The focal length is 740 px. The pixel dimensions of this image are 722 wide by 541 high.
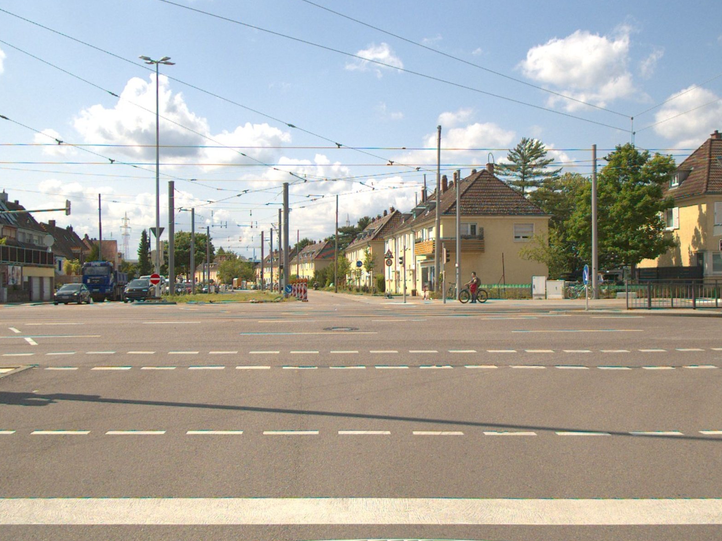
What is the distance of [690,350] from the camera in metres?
13.2

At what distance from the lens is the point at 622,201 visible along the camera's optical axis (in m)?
43.9

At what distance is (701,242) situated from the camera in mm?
45767

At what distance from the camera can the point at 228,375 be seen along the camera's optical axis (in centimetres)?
1041

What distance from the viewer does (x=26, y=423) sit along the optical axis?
7354mm

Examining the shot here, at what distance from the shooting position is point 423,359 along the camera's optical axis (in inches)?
477

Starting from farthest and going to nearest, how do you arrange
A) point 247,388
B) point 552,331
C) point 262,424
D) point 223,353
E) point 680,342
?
point 552,331, point 680,342, point 223,353, point 247,388, point 262,424

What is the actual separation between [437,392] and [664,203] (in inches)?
1504

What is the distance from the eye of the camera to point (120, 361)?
38.2 feet

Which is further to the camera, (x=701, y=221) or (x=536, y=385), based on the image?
(x=701, y=221)

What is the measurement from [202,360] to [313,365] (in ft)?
6.43

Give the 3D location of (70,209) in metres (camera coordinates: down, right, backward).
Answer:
(-3.56, -17.66, -45.14)

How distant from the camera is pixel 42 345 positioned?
566 inches

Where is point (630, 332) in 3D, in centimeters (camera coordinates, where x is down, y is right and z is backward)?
(128, 581, -1591)

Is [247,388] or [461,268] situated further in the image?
[461,268]

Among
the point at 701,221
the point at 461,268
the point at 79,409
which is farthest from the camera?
the point at 461,268

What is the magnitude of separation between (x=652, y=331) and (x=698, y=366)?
4.78 meters

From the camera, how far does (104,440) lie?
6.56 m

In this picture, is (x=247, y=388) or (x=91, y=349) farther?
(x=91, y=349)

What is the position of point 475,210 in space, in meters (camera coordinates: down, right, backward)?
(-4.69, 9.29, -59.83)

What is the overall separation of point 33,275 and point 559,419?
216ft

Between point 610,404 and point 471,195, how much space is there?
5330 centimetres

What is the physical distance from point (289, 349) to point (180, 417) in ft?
18.4
